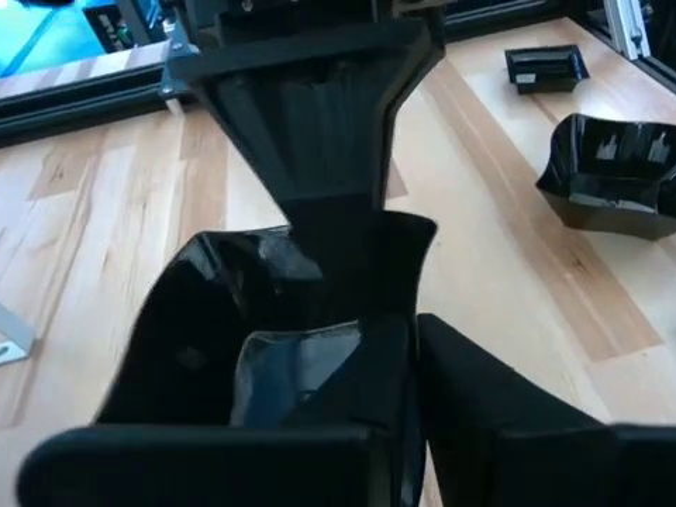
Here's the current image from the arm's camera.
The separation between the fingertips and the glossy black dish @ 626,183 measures 26 centimeters.
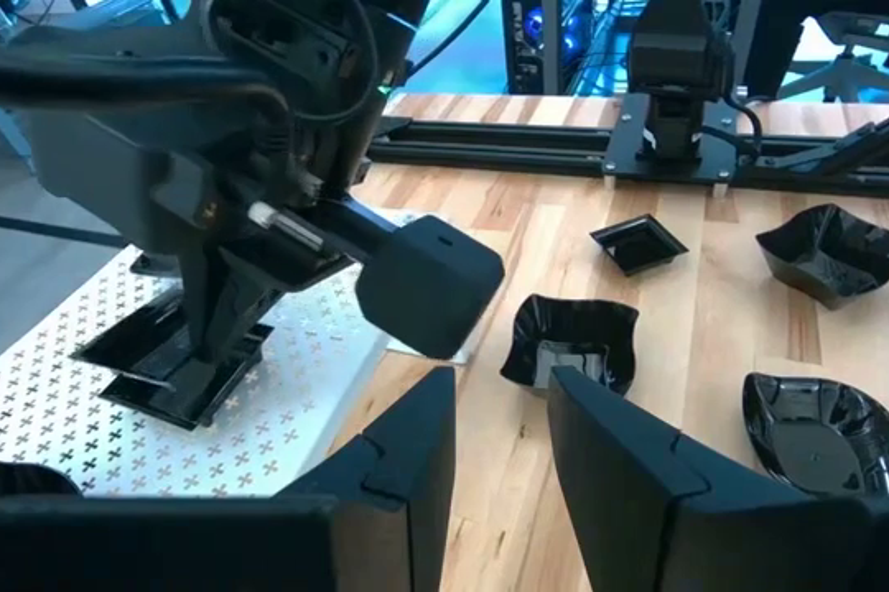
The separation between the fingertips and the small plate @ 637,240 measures 41 centimeters.
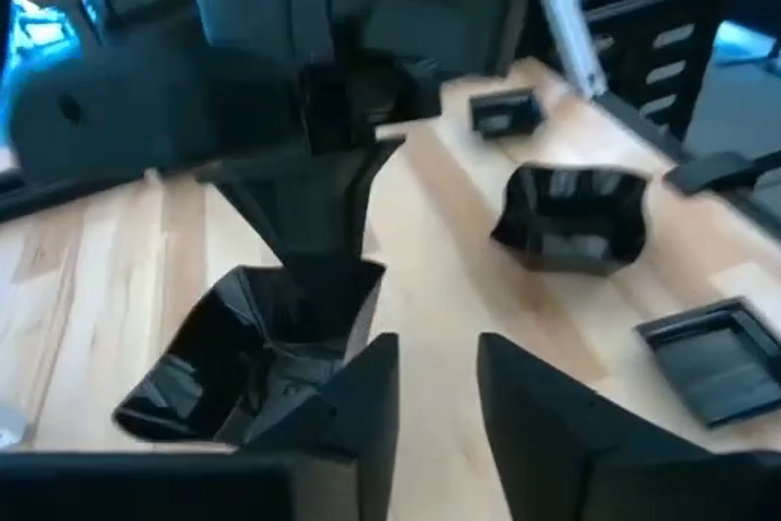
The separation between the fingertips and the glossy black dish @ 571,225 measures 26 centimeters.
